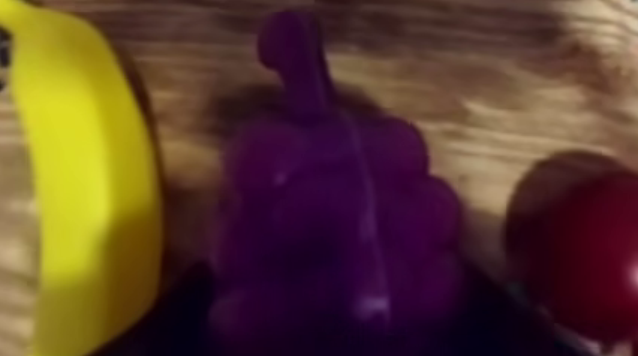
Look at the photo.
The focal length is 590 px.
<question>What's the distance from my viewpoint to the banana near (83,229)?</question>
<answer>13.7 cm</answer>
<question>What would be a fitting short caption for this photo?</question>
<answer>Toy fruit on a wooden surface</answer>
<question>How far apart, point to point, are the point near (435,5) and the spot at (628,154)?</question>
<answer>7.4 cm</answer>
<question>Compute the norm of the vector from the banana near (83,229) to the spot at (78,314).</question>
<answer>2.2 cm</answer>
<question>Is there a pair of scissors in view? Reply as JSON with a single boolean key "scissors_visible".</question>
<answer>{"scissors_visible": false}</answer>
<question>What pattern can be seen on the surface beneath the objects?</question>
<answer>It has a streaky brown and tan wood grain.</answer>
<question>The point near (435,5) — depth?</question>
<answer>16.0 cm</answer>
